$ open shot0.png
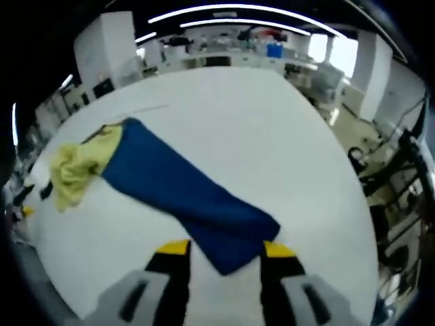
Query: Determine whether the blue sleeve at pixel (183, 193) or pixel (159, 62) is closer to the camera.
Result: The blue sleeve at pixel (183, 193).
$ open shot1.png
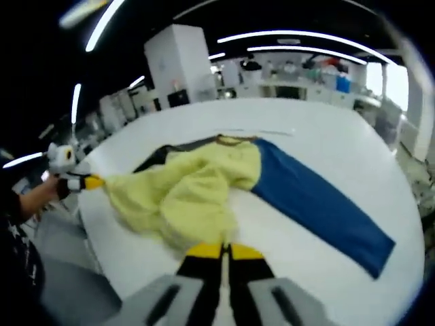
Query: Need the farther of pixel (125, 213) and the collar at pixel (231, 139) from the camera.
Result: The collar at pixel (231, 139).
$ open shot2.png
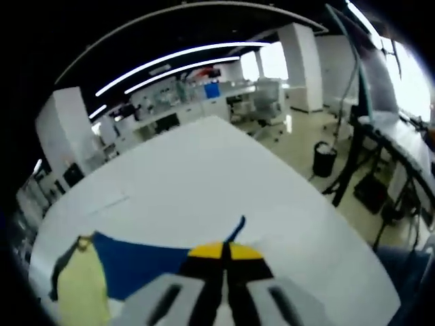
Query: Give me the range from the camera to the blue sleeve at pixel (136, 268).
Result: Around 19.0 cm.
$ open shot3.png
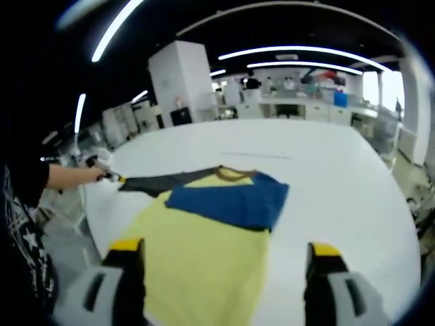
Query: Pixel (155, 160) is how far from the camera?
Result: Around 69.9 cm.
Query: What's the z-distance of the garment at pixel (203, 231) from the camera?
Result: Around 28.3 cm.
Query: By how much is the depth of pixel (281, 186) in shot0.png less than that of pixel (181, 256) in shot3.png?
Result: 4.6 cm.
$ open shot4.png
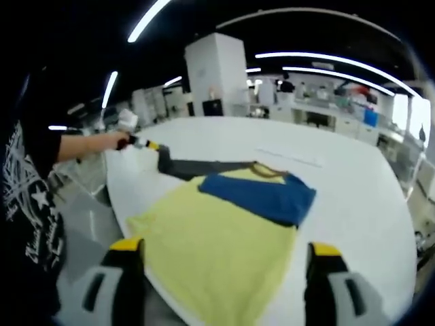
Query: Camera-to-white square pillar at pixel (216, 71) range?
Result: Around 231.6 cm.
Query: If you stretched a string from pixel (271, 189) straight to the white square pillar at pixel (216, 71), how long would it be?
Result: Around 292.2 cm.
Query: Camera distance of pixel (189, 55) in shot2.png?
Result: Around 437.9 cm.
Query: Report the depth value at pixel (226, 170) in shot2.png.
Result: Around 37.3 cm.
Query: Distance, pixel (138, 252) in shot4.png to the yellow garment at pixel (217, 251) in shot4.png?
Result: Around 19.4 cm.
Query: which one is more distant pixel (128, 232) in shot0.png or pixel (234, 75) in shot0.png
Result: Pixel (234, 75) in shot0.png.
